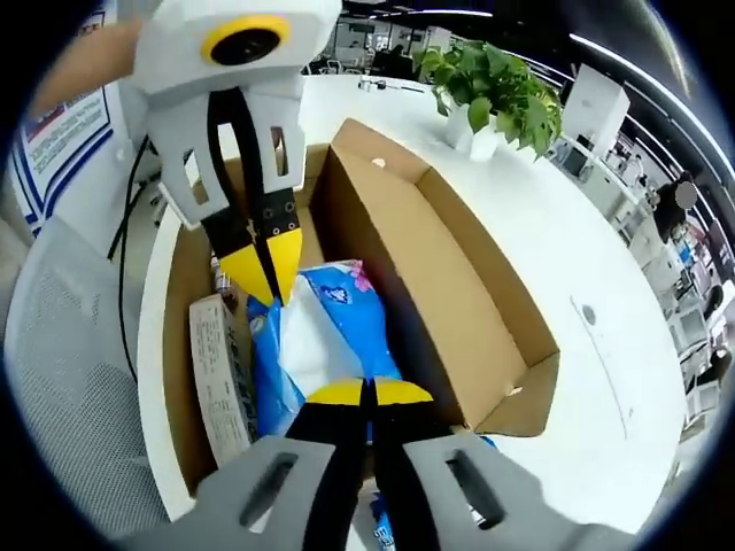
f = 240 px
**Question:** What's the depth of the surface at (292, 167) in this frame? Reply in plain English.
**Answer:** The surface at (292, 167) sits about 112 mm away.

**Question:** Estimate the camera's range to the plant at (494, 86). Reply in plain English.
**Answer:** Roughly 322 mm.

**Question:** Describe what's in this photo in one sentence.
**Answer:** Two grippers with yellow tips are over an open cardboard box holding a blue and white soft pack and a small white carton, on a white table in an office.

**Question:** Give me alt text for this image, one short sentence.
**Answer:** Yellow-tipped grippers reaching into an open cardboard box on a white office table.

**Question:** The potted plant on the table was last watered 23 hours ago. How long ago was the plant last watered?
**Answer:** 23 hours ago

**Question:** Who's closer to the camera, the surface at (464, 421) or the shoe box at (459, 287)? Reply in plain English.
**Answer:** Going with the surface at (464, 421).

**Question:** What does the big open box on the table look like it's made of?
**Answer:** It looks like brown cardboard.

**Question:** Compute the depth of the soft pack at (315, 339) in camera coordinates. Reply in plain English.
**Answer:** Estimated at 136 mm.

